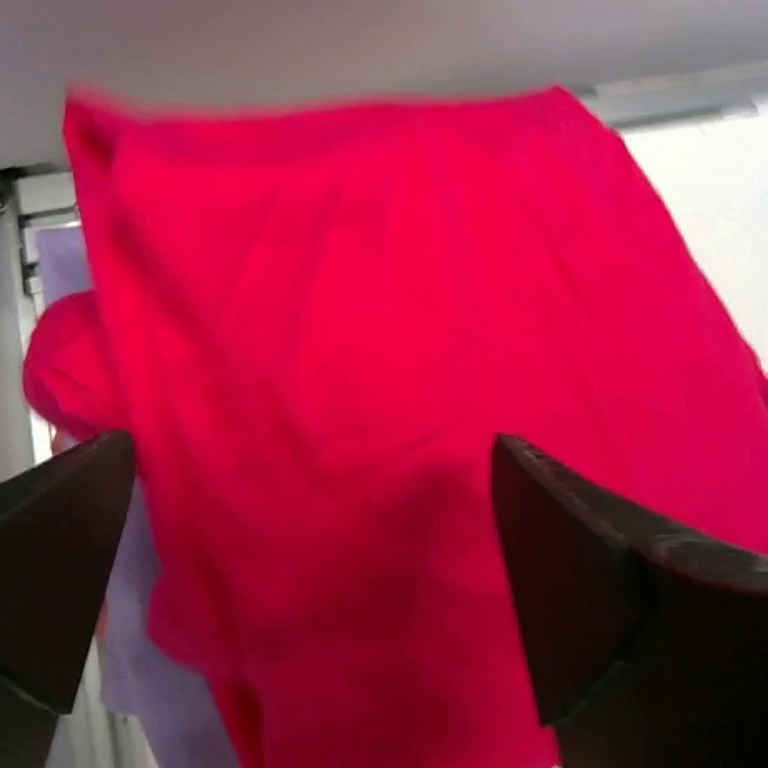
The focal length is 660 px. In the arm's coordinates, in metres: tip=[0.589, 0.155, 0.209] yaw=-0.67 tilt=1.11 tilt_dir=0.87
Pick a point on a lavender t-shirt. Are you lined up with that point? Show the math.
Lavender t-shirt: at (170, 702)
Spot straight below the gripper: (305, 459)
Error right in the image ≈ -0.040 m
Error up in the image ≈ -0.073 m
Image right, in the arm's axes = (cos(yaw), sin(yaw)) = (cos(-0.67), sin(-0.67)) = (0.784, -0.621)
Image up, in the arm's axes = (-sin(yaw), cos(yaw)) = (0.621, 0.784)
Move = error right * image right + error up * image up = -0.040 * (0.784, -0.621) + (-0.073) * (0.621, 0.784) = (-0.077, -0.032) m
Goal = tip + move = (0.589, 0.155) + (-0.077, -0.032) = (0.512, 0.123) m
Distance to move = sqrt((-0.077)^2 + (-0.032)^2) = 0.083 m
Lined up (within 0.02 m)? 0.083 >= 0.02, so no
